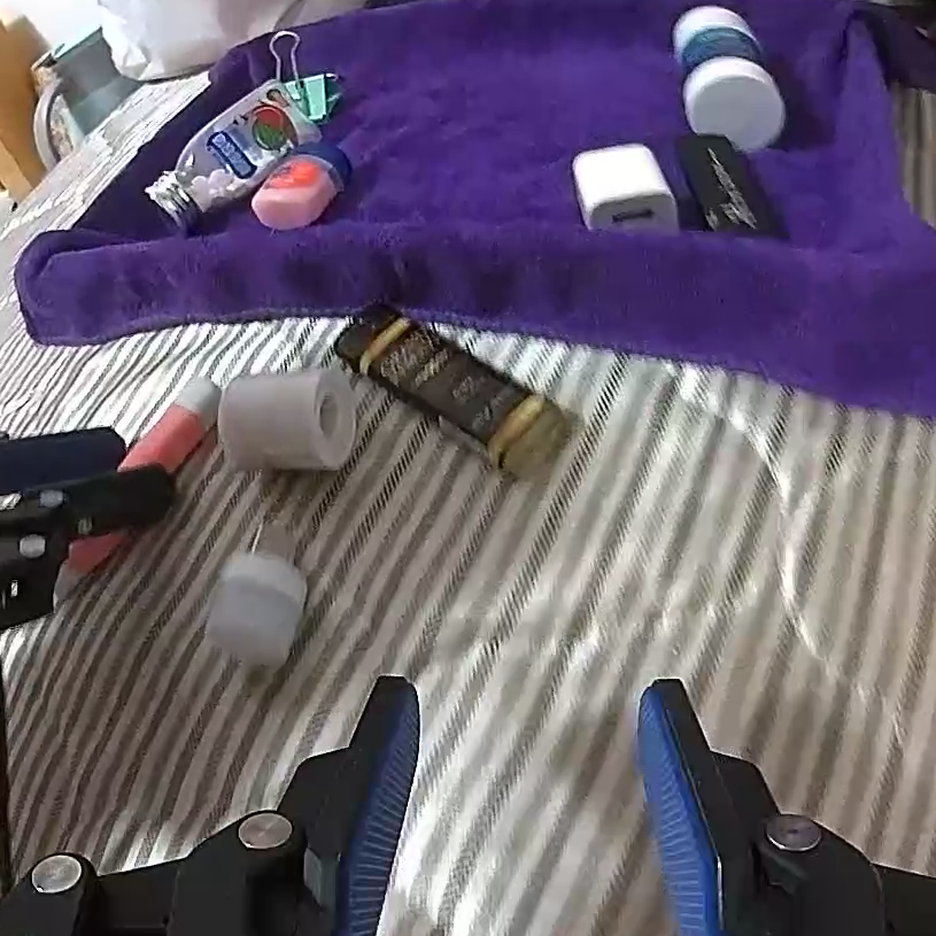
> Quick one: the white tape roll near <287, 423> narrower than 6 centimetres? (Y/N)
Y
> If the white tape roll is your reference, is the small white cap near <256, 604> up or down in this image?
down
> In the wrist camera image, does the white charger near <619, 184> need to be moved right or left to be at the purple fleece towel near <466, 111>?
left
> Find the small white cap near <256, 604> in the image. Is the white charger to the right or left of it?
right
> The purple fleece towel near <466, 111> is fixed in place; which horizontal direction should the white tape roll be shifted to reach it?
right
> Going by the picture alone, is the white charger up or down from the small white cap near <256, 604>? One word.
up
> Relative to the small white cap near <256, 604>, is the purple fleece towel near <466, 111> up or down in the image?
up
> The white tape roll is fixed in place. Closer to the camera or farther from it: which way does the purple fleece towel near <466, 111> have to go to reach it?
closer
